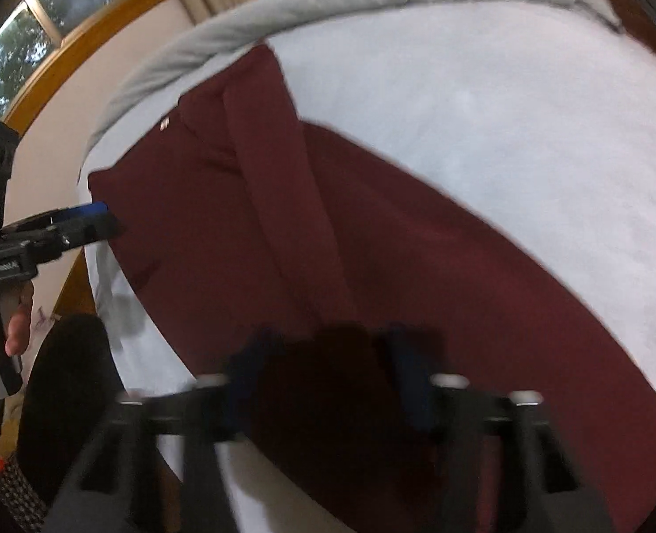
Which object has the greater depth, the point at (x=473, y=141) or the point at (x=449, y=76)? Reply in plain English. -> As for the point at (x=473, y=141) and the point at (x=449, y=76), the farther away is the point at (x=449, y=76).
Which object has the greater depth, the point at (x=448, y=263) or the point at (x=448, y=129)? Reply in plain English. -> As for the point at (x=448, y=263) and the point at (x=448, y=129), the farther away is the point at (x=448, y=129).
Which object has the greater depth, the point at (x=192, y=157) or the point at (x=210, y=300)? Reply in plain English. -> As for the point at (x=192, y=157) and the point at (x=210, y=300), the farther away is the point at (x=192, y=157).
Give me the depth of the point at (x=193, y=138). A rough figure will do. Reply in plain English. -> The camera depth at the point at (x=193, y=138) is 27 centimeters.
